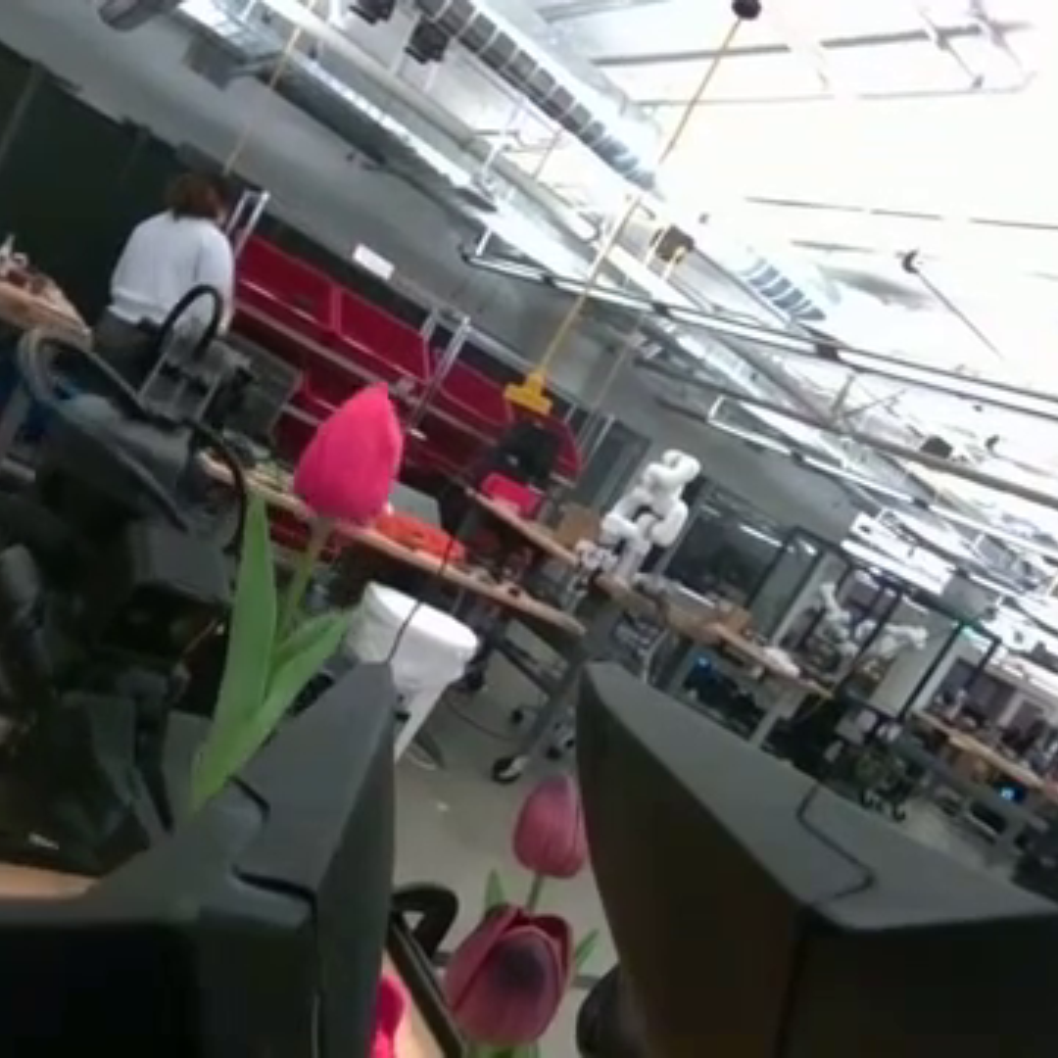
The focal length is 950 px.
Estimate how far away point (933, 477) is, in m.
5.141
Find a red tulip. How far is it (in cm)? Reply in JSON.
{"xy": [509, 971], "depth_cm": 28.1}
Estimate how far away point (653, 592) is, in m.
3.971
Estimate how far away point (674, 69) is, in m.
4.107
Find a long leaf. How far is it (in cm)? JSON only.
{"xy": [254, 606], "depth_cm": 37.9}
